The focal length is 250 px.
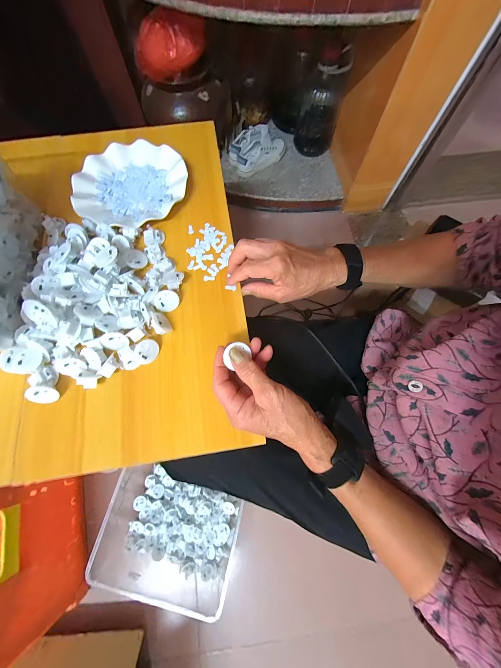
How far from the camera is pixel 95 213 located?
39.8cm

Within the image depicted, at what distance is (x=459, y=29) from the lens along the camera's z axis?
0.594 meters

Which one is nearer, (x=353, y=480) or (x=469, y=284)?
(x=353, y=480)

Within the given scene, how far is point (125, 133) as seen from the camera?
0.493 metres

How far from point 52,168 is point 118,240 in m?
0.250

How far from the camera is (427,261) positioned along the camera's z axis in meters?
0.328

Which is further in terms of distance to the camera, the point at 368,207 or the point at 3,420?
the point at 368,207

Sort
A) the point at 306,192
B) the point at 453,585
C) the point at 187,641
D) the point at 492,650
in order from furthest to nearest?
the point at 306,192, the point at 187,641, the point at 453,585, the point at 492,650

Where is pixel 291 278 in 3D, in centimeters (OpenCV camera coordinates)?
(5.2, -7.0, 31.6)

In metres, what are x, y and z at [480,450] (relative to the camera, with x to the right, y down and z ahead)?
(0.210, 0.106, 0.228)

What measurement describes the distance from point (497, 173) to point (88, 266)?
1577mm

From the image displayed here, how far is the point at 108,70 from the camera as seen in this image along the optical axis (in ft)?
2.990

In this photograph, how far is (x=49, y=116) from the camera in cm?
103.1

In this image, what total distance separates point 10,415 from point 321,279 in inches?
17.94

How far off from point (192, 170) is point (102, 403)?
41.8cm

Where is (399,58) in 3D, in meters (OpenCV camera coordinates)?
(0.406, -0.752, 0.682)

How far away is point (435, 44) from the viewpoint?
1.993ft

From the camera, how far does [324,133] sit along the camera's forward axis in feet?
3.412

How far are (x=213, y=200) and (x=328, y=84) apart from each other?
855mm

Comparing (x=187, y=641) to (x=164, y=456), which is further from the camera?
(x=187, y=641)

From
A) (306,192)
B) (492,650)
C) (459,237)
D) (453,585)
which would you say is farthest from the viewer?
(306,192)

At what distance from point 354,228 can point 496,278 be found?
0.869 metres

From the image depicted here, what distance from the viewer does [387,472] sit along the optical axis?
1.002 feet
